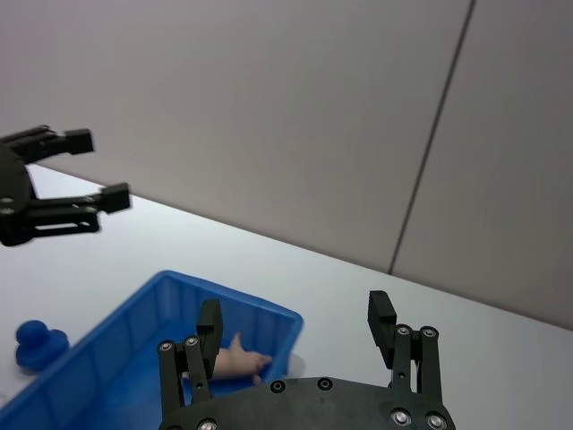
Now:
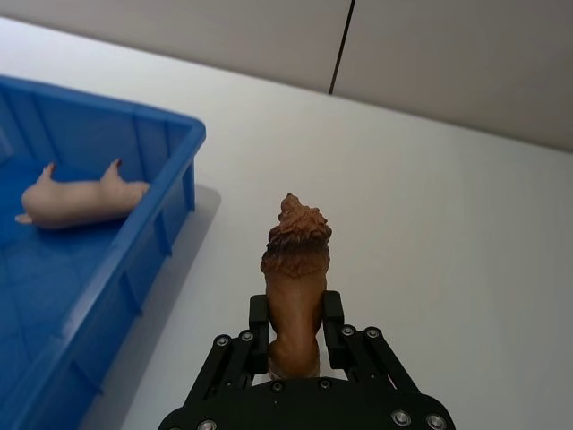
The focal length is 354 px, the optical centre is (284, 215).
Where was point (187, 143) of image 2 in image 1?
[293, 334]
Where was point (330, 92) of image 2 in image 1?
[390, 272]
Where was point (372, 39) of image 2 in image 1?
[423, 240]
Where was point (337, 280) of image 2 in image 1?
out of view
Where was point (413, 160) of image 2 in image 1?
[459, 342]
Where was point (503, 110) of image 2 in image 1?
[541, 301]
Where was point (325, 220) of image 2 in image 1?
hidden
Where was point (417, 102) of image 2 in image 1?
[463, 287]
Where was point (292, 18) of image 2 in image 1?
[362, 221]
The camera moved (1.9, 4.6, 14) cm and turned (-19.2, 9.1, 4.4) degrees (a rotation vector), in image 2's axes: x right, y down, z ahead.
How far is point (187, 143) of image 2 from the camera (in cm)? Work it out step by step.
In image 1: (293, 334)
Lens distortion: small
Corrected for the turn = (293, 334) rotated by (19.2, -9.1, -4.4) degrees = (241, 213)
Disparity in y = 213 - 143 = 70 px
Pixels from centre = 213 - 215 = -2 px
Depth = (focal length × move down - pixels from centre × move ahead) / disparity = (354 × 4.6 - (-2) × 14) / 70 = (1628.4 - (-28)) / 70 = 1656.4 / 70 = 23.7 cm
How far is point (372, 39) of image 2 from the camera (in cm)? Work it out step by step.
In image 1: (423, 240)
Lens distortion: small
Corrected for the turn = (423, 240) rotated by (19.2, -9.1, -4.4) degrees = (362, 112)
Disparity in y = 112 - 39 = 73 px
Pixels from centre = 112 - 215 = -103 px
Depth = (focal length × move down - pixels from centre × move ahead) / disparity = (354 × 4.6 - (-103) × 14) / 73 = (1628.4 - (-1442)) / 73 = 3070.4 / 73 = 42.1 cm
